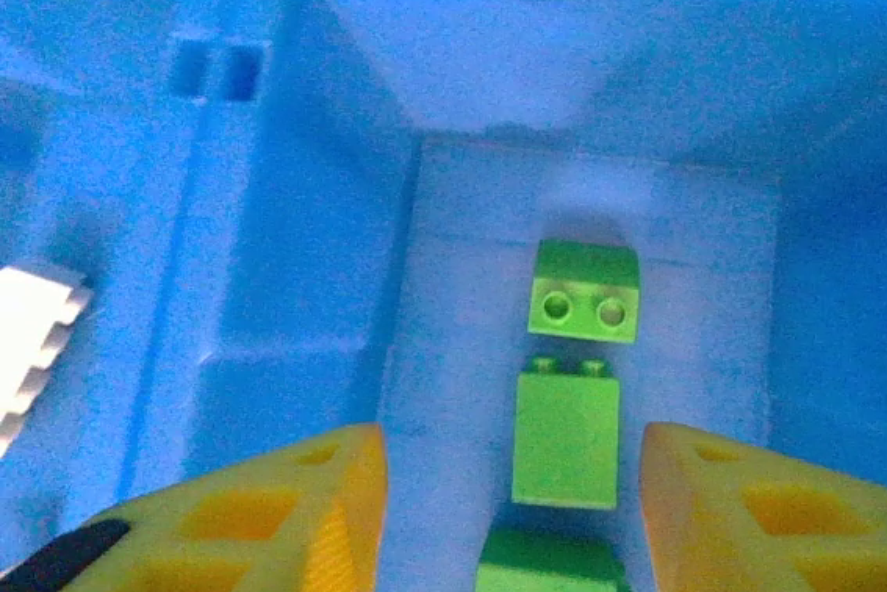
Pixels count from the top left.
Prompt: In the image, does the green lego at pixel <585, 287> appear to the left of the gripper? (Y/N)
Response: N

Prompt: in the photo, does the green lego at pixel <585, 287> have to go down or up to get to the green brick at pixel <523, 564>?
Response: down

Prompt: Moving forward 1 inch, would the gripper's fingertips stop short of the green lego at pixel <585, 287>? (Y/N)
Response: Y

